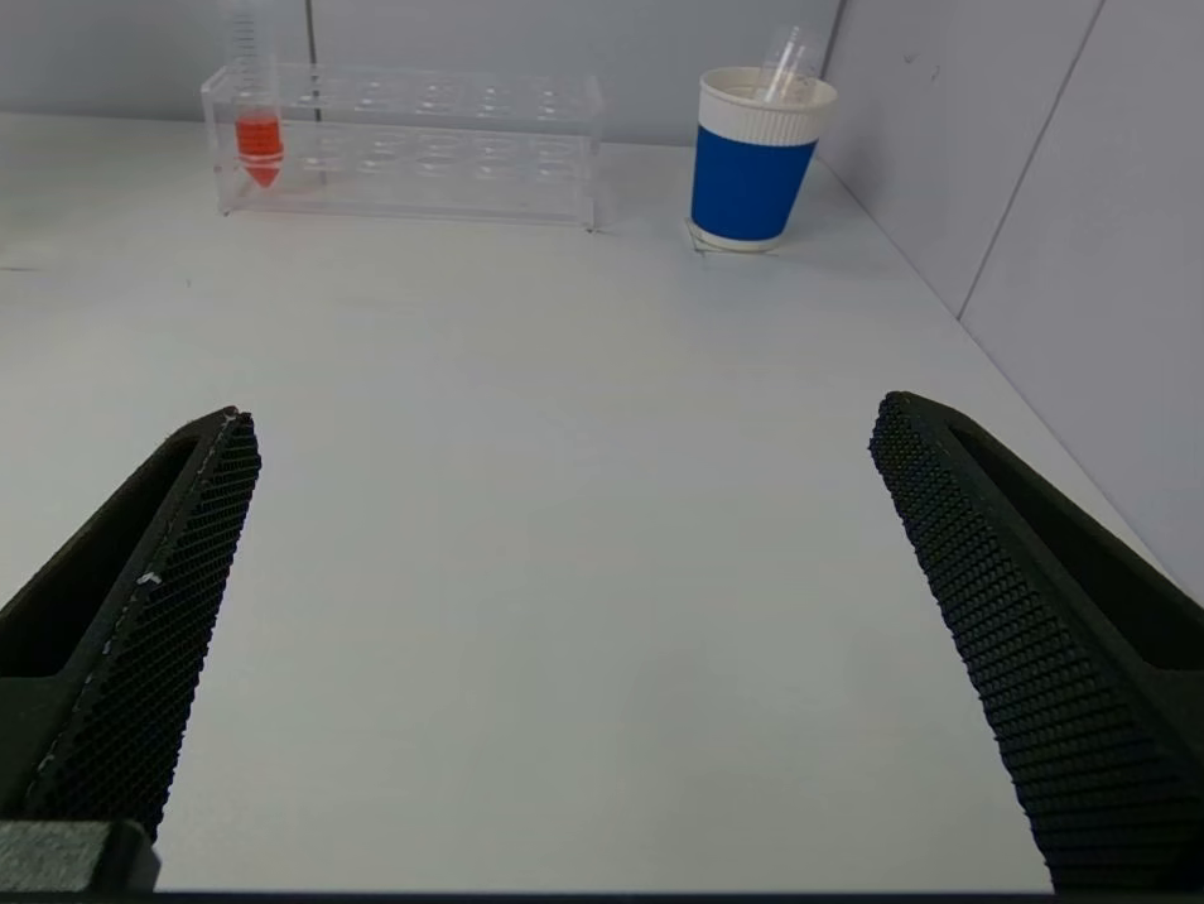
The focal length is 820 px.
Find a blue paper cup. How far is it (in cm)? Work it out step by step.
Location: (756, 138)
Edge pixels: (756, 251), (767, 104)
Size in the image = sqrt((767 - 756)**2 + (251 - 104)**2) = 147 px
True size ~ 8.6 cm
Depth = focal length * true size / size in the image = 820 * 8.6 / 147 = 48.0 cm
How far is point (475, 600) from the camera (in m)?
0.278
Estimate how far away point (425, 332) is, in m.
0.411
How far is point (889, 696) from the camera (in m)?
0.255
